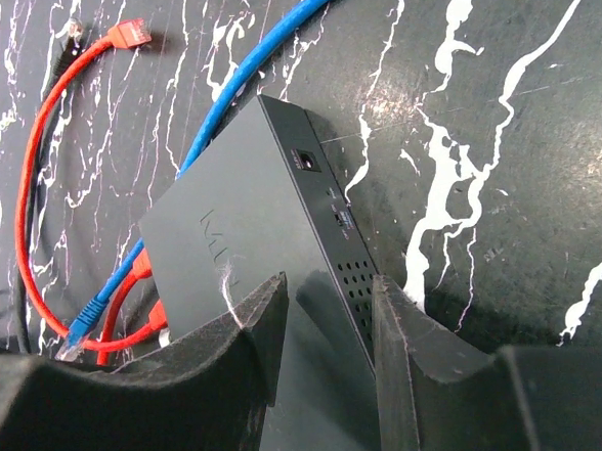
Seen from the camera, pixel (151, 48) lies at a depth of 0.269 m.
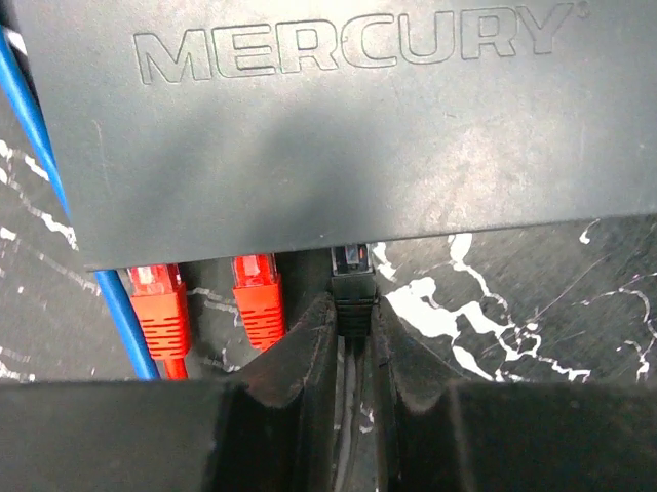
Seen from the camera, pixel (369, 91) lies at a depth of 0.105 m.
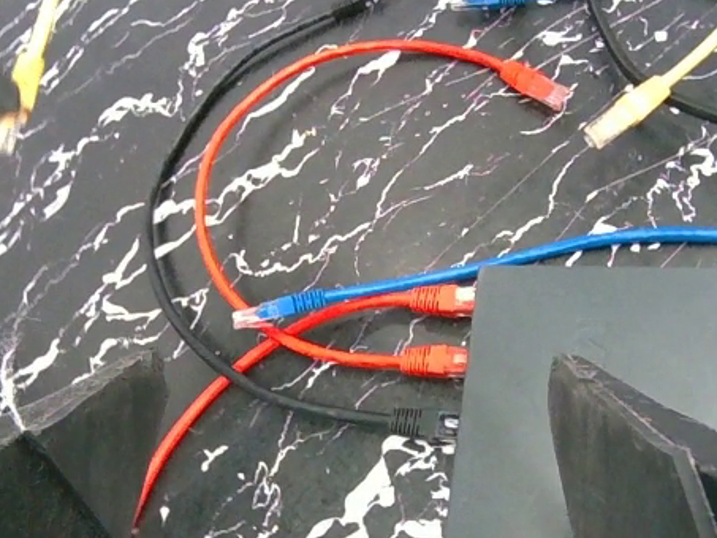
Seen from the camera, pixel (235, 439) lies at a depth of 0.335 m.
